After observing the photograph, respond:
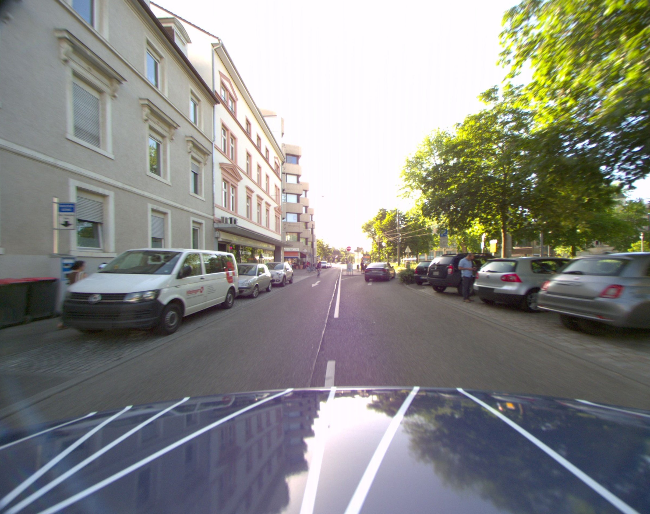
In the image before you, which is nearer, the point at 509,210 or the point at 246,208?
the point at 509,210

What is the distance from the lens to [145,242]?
34.3ft

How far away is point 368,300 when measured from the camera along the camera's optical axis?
10136 mm

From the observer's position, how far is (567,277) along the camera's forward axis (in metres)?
4.70

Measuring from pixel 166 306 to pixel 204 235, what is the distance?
10.6 m

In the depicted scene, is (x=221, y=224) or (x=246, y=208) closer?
(x=221, y=224)

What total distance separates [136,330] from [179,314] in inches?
43.4

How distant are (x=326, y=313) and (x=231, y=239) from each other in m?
12.4

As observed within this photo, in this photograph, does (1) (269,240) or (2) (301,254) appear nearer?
(1) (269,240)

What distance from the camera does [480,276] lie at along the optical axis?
24.5 feet

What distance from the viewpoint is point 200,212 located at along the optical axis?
47.8 ft

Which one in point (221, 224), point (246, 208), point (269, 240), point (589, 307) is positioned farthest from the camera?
point (269, 240)

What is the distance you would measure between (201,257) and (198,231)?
8714 mm

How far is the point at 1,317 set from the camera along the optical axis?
18.0 ft

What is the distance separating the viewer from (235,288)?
29.2 feet

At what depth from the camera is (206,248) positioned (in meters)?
15.0

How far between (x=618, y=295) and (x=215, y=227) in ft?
55.4

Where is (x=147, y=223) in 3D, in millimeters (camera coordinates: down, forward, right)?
(-1409, 10610, -7411)

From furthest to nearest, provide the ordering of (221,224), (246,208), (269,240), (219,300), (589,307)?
(269,240), (246,208), (221,224), (219,300), (589,307)

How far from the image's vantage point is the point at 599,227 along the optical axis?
2798 centimetres

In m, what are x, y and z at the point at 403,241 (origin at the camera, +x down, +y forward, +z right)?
(-3.19, 49.90, 16.17)

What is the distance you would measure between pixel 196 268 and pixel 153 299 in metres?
1.64

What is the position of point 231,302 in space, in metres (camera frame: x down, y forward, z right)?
(1.59, 8.62, -3.24)
